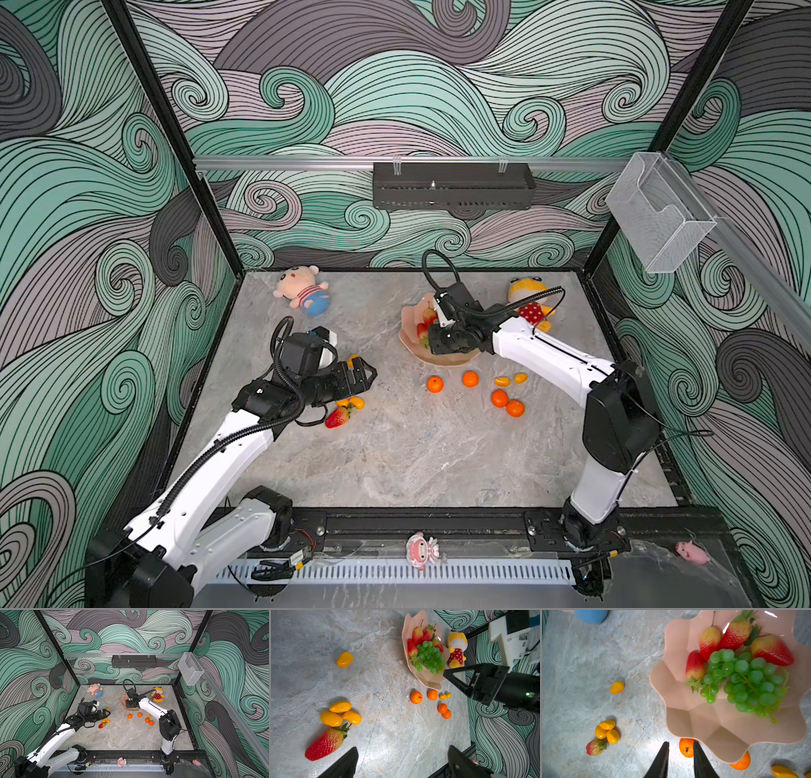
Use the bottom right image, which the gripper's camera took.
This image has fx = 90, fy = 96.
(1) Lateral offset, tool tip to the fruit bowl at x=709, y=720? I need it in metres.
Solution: Right 0.060 metres.
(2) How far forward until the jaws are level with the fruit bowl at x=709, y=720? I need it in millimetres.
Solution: 83 millimetres.
